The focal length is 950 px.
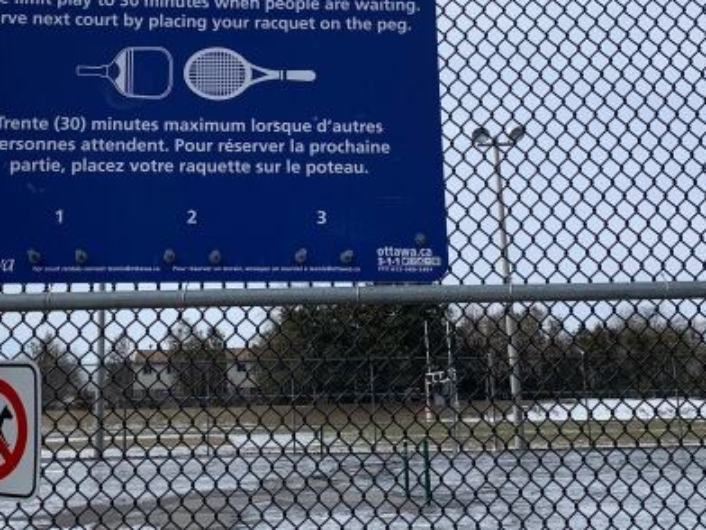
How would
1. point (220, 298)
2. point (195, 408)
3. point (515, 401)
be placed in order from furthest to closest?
1. point (515, 401)
2. point (195, 408)
3. point (220, 298)

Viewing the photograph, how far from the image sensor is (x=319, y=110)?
2881mm

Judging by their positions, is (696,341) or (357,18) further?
(696,341)

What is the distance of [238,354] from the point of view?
3115mm

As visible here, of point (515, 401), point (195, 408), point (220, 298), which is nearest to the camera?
point (220, 298)

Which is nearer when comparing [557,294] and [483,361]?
[557,294]

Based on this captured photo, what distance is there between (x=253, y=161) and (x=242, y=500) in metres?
14.9

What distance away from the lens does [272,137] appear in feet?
9.33

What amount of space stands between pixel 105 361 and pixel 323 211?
80 cm

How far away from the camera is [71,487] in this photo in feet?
57.6

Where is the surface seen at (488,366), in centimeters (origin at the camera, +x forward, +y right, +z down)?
(350, 47, 36)

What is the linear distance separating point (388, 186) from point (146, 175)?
73 cm

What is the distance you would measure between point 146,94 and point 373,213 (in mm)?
770

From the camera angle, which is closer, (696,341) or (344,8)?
(344,8)

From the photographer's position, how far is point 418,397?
13.4 feet

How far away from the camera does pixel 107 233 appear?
8.91ft

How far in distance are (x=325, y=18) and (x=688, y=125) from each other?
1271 millimetres

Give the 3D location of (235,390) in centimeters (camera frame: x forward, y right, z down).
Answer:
(319, -40, 42)

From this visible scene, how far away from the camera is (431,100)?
117 inches

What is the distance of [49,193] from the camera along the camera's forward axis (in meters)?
2.68

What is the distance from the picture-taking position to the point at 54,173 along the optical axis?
270cm

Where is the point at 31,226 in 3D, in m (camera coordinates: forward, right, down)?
(2.67, -0.93, -0.11)

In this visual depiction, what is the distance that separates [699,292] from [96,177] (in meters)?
1.83
